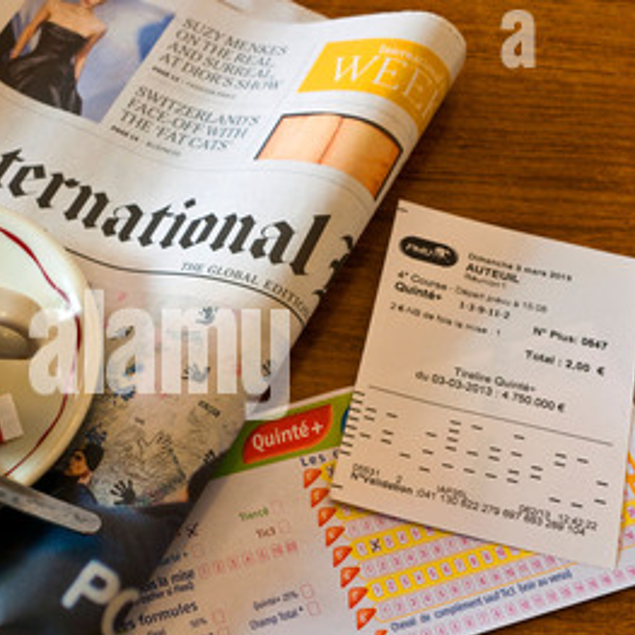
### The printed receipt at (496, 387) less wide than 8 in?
yes

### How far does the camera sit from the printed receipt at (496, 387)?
Its depth is about 39.5 cm.

